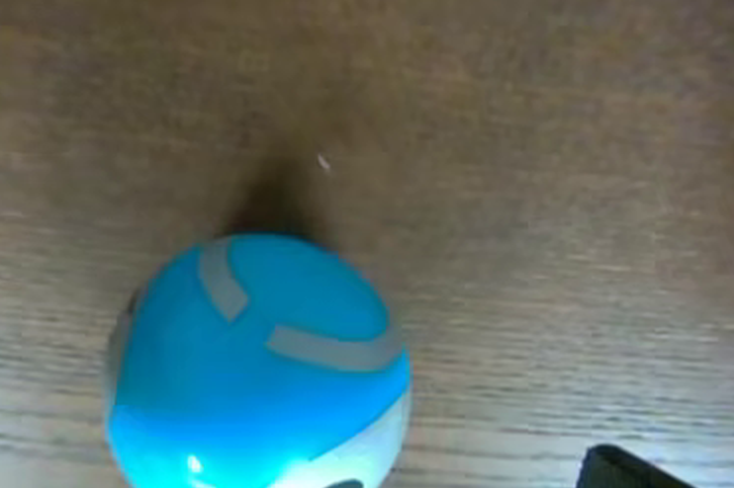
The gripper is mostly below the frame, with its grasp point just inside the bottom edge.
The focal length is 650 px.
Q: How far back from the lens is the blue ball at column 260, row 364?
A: About 10.5 cm
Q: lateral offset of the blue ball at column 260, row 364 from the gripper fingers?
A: 0.2 cm left
